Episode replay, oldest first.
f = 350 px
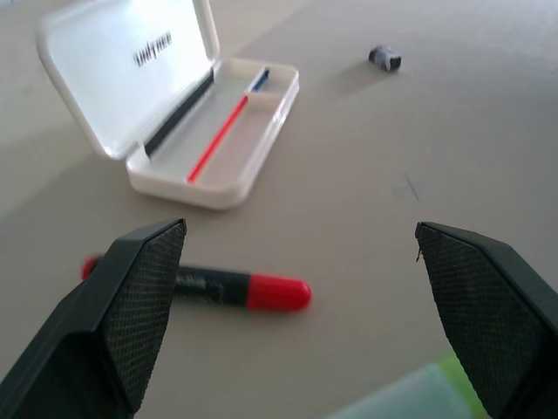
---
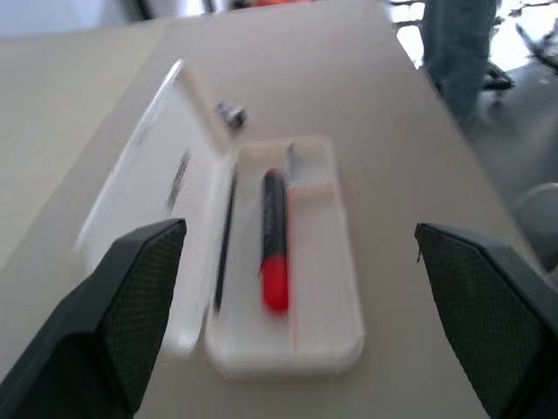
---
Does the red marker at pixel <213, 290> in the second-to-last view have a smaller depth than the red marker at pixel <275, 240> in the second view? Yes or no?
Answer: yes
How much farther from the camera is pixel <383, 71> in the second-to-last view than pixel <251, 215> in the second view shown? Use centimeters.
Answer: 9.1 centimetres
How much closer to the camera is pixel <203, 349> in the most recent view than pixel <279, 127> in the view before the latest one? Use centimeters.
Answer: 9.1 centimetres
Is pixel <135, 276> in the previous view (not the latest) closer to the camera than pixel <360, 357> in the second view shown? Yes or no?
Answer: yes
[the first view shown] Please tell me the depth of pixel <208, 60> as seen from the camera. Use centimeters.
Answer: 30.7 centimetres
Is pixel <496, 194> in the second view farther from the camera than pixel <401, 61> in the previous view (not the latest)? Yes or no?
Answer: no
